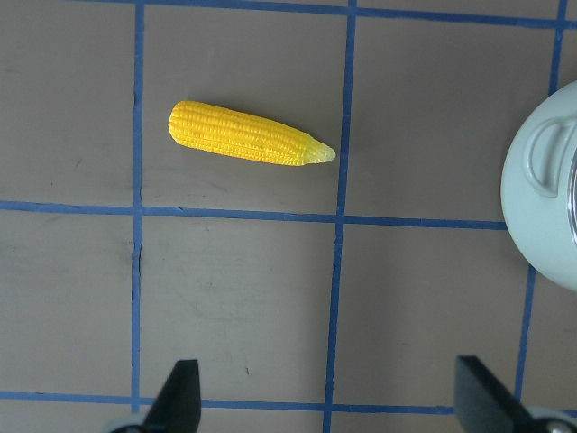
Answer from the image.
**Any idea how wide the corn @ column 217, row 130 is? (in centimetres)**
4.7 centimetres

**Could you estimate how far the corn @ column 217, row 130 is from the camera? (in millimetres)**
441 millimetres

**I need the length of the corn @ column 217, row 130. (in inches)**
7.2 inches

